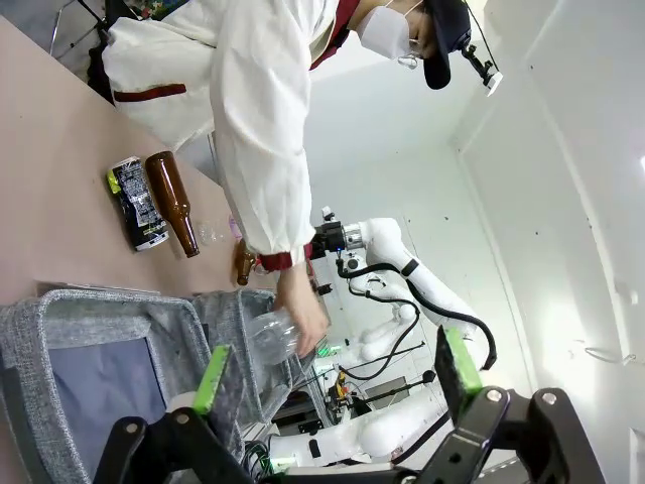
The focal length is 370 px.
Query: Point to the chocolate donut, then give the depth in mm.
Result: Not visible.
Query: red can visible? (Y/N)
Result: N.
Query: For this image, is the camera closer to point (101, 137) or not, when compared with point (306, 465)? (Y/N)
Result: Y.
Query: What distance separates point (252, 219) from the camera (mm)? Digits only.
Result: 511
